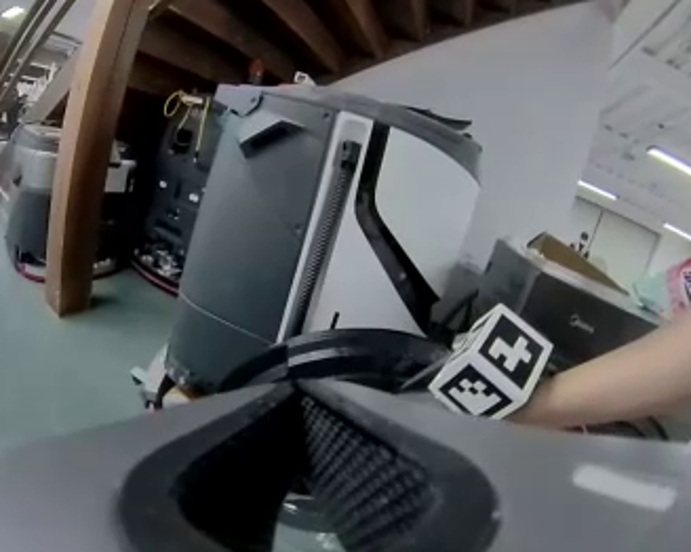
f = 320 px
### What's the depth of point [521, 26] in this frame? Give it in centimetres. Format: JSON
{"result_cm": 141}

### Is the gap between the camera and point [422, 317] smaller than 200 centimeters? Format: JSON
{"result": true}

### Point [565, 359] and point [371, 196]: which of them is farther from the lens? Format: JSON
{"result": "point [371, 196]"}

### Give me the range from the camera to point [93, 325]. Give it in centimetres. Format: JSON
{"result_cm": 105}

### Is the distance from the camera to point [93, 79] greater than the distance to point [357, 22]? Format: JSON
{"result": false}

